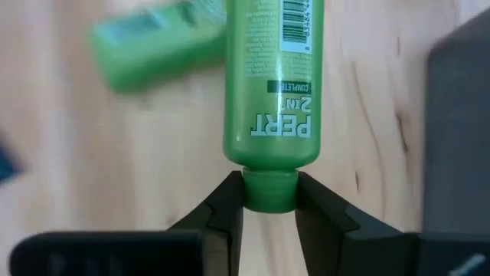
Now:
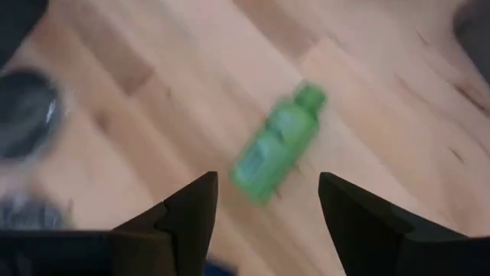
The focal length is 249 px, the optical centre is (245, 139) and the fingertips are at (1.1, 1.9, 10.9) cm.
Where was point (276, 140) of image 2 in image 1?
[182, 19]
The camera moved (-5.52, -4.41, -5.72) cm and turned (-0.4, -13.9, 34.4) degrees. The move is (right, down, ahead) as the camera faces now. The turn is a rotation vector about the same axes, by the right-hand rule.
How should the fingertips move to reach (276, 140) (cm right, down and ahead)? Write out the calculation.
In image 1: (182, 19)
Lens distortion: small
Without the rotation = (182, 19) rotated by (0.4, 13.9, -34.4) degrees = (187, 61)
Disparity in x = 187 − 276 = -89 px
Pixels from centre = 187 − 245 = -58 px
Depth = (focal length × move right − pixels from centre × move ahead) / disparity = (249 × (-5.52) − (-58) × (-5.72)) / (-89) = (-1374.48 − 331.76) / (-89) = -1706.24 / (-89) = 19.2 cm
Right of the camera = (x − centre x) × depth / focal length = (276 − 245) × 19.2 / 249 = 2.4 cm
Down from the camera = (y − centre y) × depth / focal length = (140 − 139) × 19.2 / 249 = 0.1 cm
From the fingertips = (right, down, depth) − fingertips = (2.4, 0.1, 19.2) − (1.1, 1.9, 10.9) = (1.3, -1.8, 8.3) cm
Between the fingers? no
